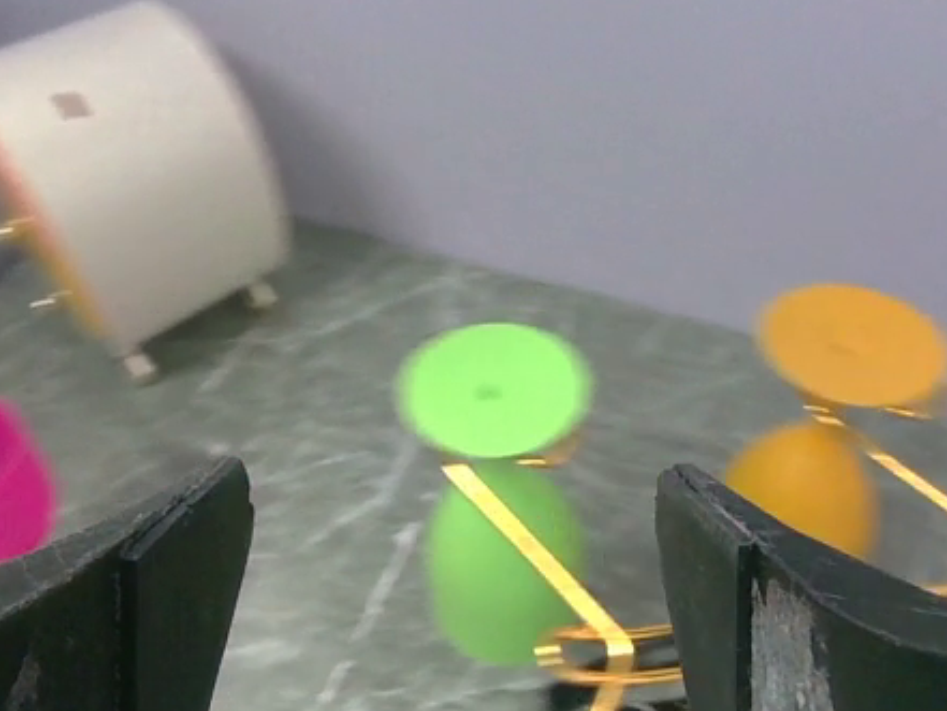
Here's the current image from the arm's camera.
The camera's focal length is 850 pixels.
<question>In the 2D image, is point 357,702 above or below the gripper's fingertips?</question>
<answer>Point 357,702 appears below the gripper's fingertips in the 2D image.</answer>
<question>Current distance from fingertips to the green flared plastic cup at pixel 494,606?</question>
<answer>10.7 inches, roughly.</answer>
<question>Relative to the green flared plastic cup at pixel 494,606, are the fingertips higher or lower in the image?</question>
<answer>In the image, the fingertips appear higher than the green flared plastic cup at pixel 494,606.</answer>
